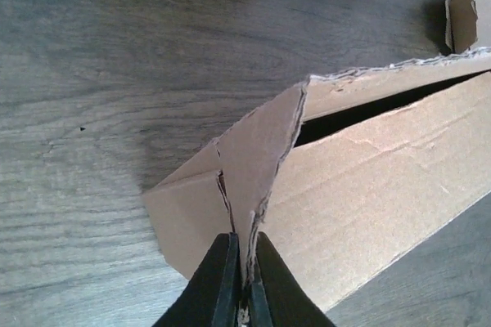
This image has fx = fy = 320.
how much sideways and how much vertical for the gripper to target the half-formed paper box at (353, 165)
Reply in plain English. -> You'd go 46 millimeters to the right and 4 millimeters up.
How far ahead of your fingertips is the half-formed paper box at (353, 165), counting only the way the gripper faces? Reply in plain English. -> The half-formed paper box at (353, 165) is 43 millimeters ahead.
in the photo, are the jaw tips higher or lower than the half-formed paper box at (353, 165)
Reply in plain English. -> The jaw tips are lower in the photo.
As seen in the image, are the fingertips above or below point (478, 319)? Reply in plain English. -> The fingertips appear above point (478, 319) in the image.
